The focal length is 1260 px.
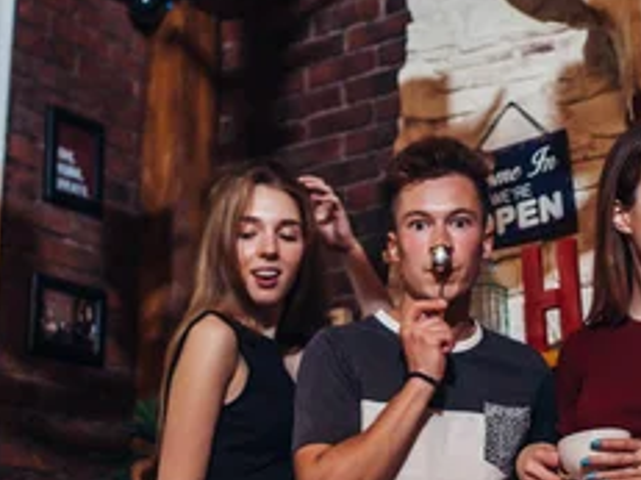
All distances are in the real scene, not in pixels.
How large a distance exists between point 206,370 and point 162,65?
235 cm

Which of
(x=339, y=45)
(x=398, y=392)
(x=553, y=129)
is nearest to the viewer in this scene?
(x=398, y=392)

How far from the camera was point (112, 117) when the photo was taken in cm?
426

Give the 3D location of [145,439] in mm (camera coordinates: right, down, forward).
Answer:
(-503, 578, 3660)

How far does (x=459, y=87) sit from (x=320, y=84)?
0.78 m

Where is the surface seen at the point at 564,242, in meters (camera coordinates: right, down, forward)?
(0.62, 0.01, 3.15)

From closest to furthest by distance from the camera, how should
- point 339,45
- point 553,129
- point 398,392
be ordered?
1. point 398,392
2. point 553,129
3. point 339,45

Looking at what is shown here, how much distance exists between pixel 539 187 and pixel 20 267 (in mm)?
1602

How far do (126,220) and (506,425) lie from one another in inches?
93.0

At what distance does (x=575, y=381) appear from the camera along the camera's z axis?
83.2 inches

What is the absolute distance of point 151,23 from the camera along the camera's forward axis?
4429 mm

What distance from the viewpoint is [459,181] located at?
2.18 m

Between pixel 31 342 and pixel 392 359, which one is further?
pixel 31 342

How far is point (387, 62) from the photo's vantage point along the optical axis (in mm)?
3976

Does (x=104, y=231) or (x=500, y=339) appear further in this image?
(x=104, y=231)

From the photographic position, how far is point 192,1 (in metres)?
4.40

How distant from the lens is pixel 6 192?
151 inches

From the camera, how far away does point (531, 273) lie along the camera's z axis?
10.4 feet

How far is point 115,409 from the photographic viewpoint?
4.04 metres

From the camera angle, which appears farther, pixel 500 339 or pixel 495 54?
pixel 495 54

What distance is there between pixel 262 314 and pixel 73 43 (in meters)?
2.13

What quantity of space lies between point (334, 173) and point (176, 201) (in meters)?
0.54

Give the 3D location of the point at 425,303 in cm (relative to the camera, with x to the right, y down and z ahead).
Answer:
(17, 10, 201)
